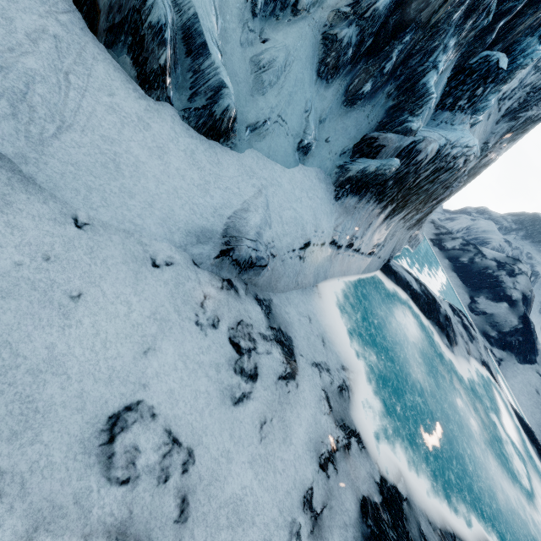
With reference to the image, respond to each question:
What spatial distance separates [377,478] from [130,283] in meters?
7.12

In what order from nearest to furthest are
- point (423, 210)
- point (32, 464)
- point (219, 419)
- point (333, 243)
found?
point (32, 464)
point (219, 419)
point (333, 243)
point (423, 210)

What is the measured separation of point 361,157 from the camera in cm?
905

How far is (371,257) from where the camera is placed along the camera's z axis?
12.5 meters

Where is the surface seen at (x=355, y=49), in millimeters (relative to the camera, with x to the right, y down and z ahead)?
(2364, -6151, 7527)

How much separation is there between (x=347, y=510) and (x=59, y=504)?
5001 mm

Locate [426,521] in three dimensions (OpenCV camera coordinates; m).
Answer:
(4.04, 6.49, 7.00)

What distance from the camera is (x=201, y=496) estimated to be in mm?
3555

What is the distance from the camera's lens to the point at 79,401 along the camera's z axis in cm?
313

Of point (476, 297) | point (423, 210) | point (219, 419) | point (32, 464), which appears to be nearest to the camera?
point (32, 464)

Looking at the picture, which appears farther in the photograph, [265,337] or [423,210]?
[423,210]

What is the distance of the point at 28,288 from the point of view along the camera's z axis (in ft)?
10.9

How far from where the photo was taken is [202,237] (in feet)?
18.2

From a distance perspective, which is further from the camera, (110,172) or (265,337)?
(265,337)

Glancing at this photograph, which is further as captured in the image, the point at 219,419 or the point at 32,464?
the point at 219,419

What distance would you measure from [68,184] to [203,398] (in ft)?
12.7

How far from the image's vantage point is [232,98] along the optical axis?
5672 mm

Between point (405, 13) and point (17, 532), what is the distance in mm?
11816

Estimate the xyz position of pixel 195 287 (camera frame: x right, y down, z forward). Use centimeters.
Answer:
(-138, 32, 499)

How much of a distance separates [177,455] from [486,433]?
1772 centimetres

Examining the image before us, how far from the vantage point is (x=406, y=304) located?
1540 cm

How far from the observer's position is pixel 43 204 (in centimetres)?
384

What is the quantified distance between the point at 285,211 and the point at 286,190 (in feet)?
2.23
